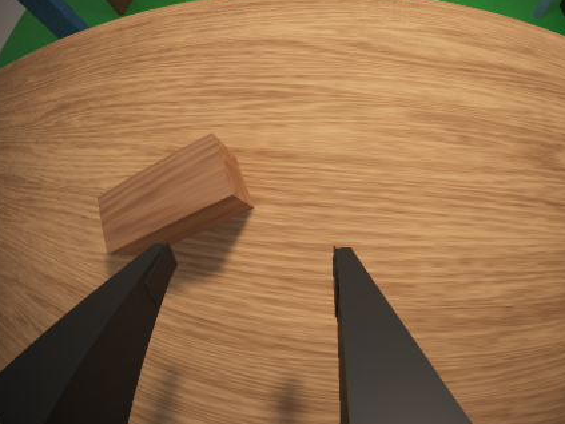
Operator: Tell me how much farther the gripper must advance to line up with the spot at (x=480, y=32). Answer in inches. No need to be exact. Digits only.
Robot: 7
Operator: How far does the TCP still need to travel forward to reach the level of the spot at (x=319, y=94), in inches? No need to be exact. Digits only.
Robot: 5
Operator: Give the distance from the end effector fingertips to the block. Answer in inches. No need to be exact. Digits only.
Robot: 3
